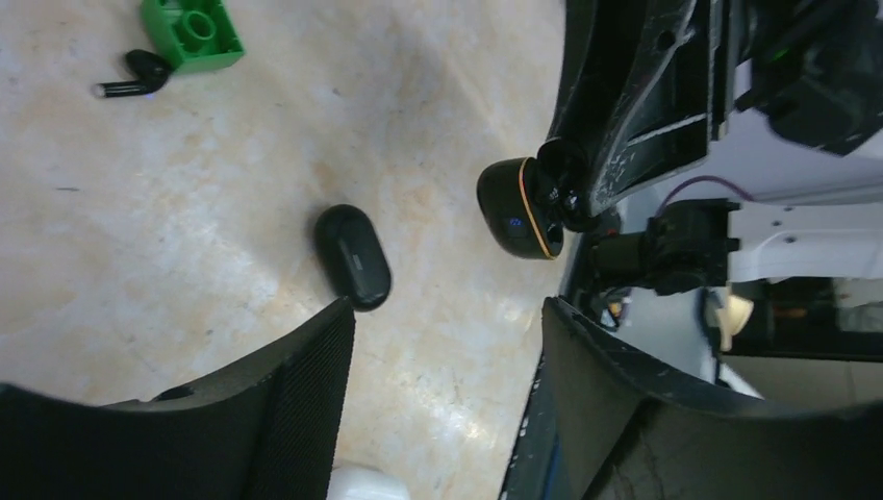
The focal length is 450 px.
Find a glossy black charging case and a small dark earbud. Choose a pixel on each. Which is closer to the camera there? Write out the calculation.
Glossy black charging case: pixel (348, 244), depth ~ 25.9 cm
Small dark earbud: pixel (148, 67), depth ~ 20.5 cm
Depths: 20.5 < 25.9
Closer to the camera: small dark earbud
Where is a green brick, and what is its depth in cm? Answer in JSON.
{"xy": [188, 25], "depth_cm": 20.9}
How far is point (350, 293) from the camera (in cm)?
26.3
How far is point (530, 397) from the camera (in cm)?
42.4
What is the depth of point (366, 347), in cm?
28.9
